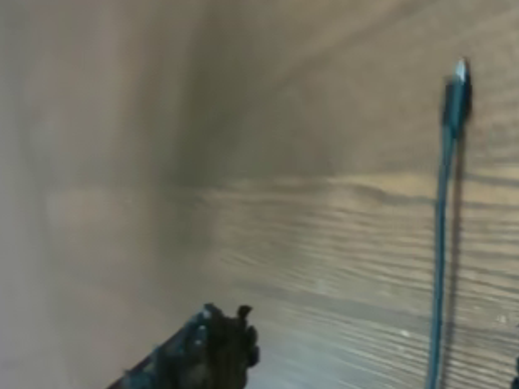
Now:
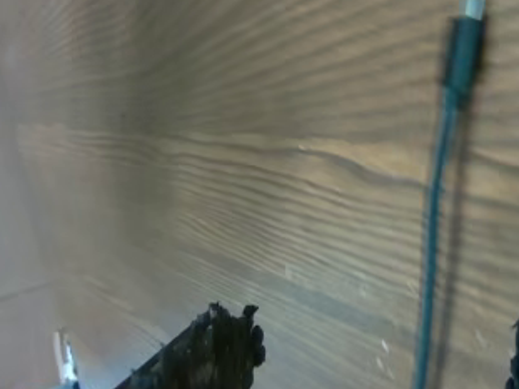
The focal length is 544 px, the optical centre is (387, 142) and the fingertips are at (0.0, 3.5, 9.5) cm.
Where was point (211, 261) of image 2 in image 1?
[247, 289]
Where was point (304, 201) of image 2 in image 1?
[334, 225]
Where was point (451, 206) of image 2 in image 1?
[451, 212]
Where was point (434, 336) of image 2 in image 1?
[444, 316]
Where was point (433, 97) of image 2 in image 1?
[437, 135]
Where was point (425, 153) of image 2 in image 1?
[433, 175]
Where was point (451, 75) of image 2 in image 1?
[449, 119]
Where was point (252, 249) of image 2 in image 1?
[287, 272]
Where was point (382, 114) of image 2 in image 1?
[400, 150]
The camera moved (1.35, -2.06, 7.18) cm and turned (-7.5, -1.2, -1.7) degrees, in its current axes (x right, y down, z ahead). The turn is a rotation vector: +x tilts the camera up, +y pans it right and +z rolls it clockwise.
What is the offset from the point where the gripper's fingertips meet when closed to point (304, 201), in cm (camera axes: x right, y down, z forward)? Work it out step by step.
Same point in image 1: (334, 225)
Lens distortion: small
Without the rotation = (334, 225) rotated by (7.5, 1.2, 1.7) degrees = (345, 152)
Parallax in y = 152 − 201 = -49 px
Pixels from centre = 152 − 142 = 10 px
Depth = (focal length × move down − pixels from centre × move ahead) ÷ parallax = (544 × (-2.06) − 10 × 7.18) ÷ (-49) = (-1120.64 − 71.8) ÷ (-49) = -1192.44 ÷ (-49) = 24.3 cm
Right of the camera = (x − centre x) × depth ÷ focal length = (304 − 387) × 24.3 ÷ 544 = -3.7 cm
Down from the camera = (y − centre y) × depth ÷ focal length = (201 − 142) × 24.3 ÷ 544 = 2.6 cm
From the fingertips = (right, down, depth) − fingertips = (-3.7, 2.6, 24.3) − (0.0, 3.5, 9.5) = (-3.7, -0.9, 14.8) cm
Between the fingers? no
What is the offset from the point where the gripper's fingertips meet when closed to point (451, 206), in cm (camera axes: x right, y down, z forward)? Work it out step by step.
Same point in image 1: (451, 212)
Lens distortion: small
Without the rotation = (451, 212) rotated by (7.5, 1.2, 1.7) degrees = (461, 143)
Parallax in y = 143 − 206 = -63 px
Pixels from centre = 143 − 142 = 1 px
Depth = (focal length × move down − pixels from centre × move ahead) ÷ parallax = (544 × (-2.06) − 1 × 7.18) ÷ (-63) = (-1120.64 − 7.18) ÷ (-63) = -1127.82 ÷ (-63) = 17.9 cm
Right of the camera = (x − centre x) × depth ÷ focal length = (451 − 387) × 17.9 ÷ 544 = 2.1 cm
Down from the camera = (y − centre y) × depth ÷ focal length = (206 − 142) × 17.9 ÷ 544 = 2.1 cm
From the fingertips = (right, down, depth) − fingertips = (2.1, 2.1, 17.9) − (0.0, 3.5, 9.5) = (2.1, -1.4, 8.4) cm
Between the fingers? no
